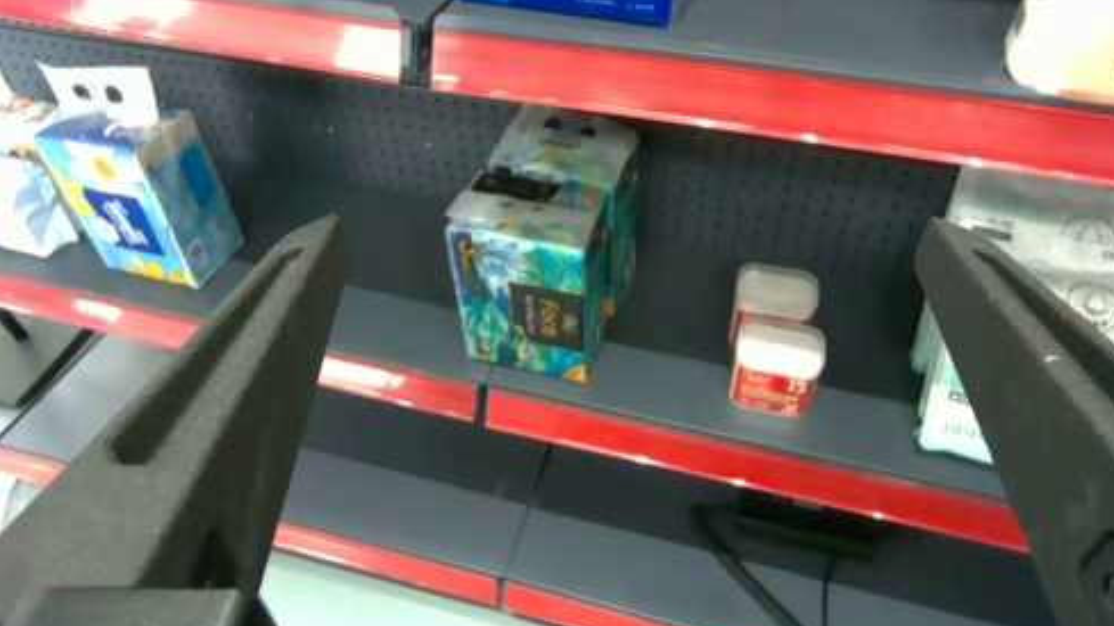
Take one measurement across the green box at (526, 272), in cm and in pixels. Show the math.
True size ~ 19.3 cm
Edges: (526, 180), (526, 369)
Size in the image = 369 - 180 = 189 px
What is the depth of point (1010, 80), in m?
0.450
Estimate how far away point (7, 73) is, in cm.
103.4
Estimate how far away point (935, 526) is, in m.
0.682
